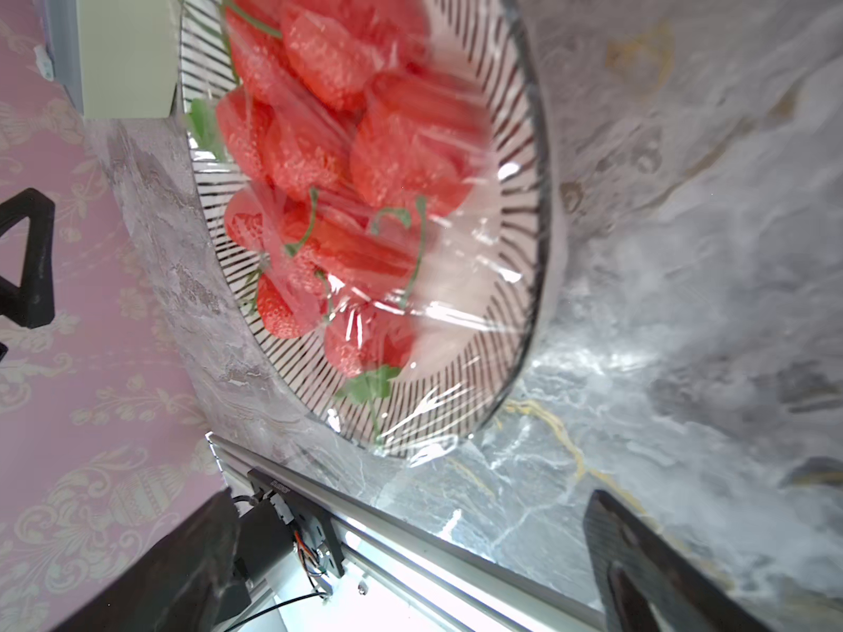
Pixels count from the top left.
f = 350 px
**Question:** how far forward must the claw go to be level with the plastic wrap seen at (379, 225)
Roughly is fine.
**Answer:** 0.06 m

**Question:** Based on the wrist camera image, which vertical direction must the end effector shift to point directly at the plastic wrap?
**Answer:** Up

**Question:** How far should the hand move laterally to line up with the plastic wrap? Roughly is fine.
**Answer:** Left: 0.01 m

